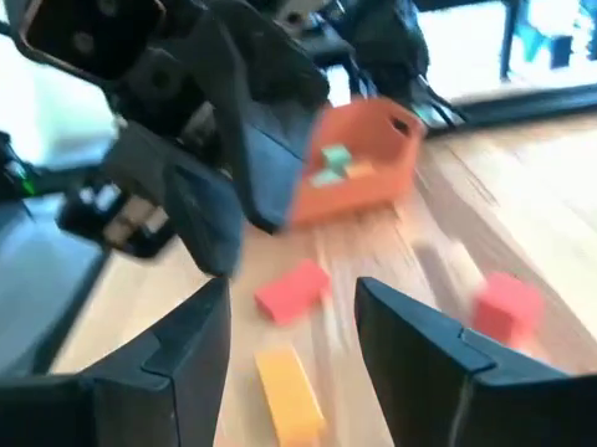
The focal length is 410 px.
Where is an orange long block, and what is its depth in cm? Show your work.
Position in the image: (289, 391)
Endpoints: (267, 405), (314, 391)
Size in pixels = √((314 − 267)² + (405 − 391)²) = 49 px
Physical size ≈ 3.1 cm
Distance from the camera = focal length × physical size ÷ size in pixels = 410 × 3.1 ÷ 49 = 25.9 cm
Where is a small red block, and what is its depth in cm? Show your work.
Position in the image: (292, 292)
Endpoints: (264, 313), (326, 273)
Size in pixels = √((326 − 264)² + (313 − 273)²) = 74 px
Physical size ≈ 6.4 cm
Distance from the camera = focal length × physical size ÷ size in pixels = 410 × 6.4 ÷ 74 = 35.5 cm
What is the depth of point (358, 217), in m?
0.430
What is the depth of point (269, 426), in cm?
25.8
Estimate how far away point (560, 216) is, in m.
0.373
